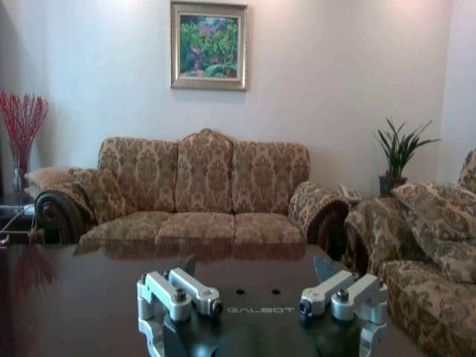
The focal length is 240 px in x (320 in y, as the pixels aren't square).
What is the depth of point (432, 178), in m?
2.71
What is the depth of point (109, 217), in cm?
192.0
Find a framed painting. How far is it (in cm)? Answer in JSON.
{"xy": [209, 46], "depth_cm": 256.8}
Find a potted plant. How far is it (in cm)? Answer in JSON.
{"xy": [398, 152], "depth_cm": 248.1}
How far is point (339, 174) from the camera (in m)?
2.72
